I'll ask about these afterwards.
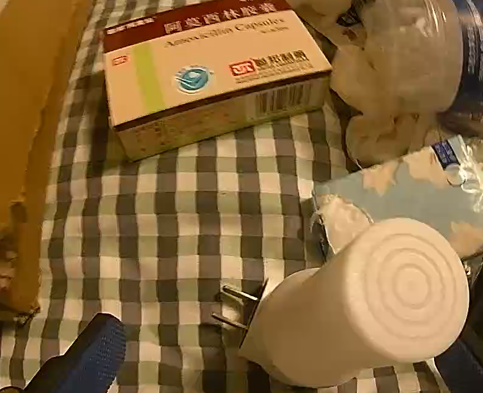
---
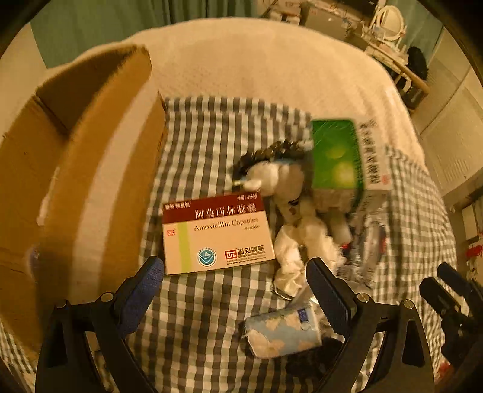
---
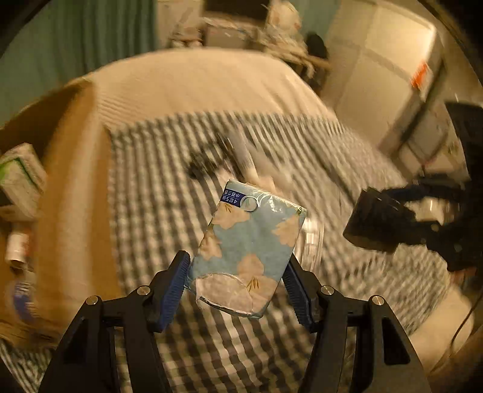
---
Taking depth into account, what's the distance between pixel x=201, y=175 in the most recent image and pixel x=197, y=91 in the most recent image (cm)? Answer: 21.6 cm
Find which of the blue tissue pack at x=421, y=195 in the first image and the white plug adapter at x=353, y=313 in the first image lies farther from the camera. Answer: the blue tissue pack
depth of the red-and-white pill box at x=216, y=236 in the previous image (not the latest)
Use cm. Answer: 17.4 cm
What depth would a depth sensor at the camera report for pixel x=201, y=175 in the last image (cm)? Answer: 27.3 cm
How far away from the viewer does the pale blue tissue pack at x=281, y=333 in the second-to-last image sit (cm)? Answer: 16.8 cm
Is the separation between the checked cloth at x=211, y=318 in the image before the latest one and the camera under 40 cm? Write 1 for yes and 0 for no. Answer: 1
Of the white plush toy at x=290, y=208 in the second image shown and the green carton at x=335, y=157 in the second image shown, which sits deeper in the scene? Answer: the white plush toy
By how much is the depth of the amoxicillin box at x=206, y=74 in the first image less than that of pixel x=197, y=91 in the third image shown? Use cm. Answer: 16.1 cm
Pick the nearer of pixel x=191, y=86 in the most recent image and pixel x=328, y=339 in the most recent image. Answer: pixel x=328, y=339 in the most recent image
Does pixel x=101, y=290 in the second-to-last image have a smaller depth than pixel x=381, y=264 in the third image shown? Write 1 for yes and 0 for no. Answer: 1
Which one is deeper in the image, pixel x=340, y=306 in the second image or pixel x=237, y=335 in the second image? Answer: pixel x=237, y=335 in the second image
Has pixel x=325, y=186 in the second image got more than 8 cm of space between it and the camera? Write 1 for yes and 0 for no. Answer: 1
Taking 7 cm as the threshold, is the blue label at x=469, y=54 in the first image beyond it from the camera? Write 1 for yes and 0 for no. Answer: 1
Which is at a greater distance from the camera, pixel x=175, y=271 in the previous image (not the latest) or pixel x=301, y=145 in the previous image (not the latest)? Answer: pixel x=301, y=145 in the previous image (not the latest)
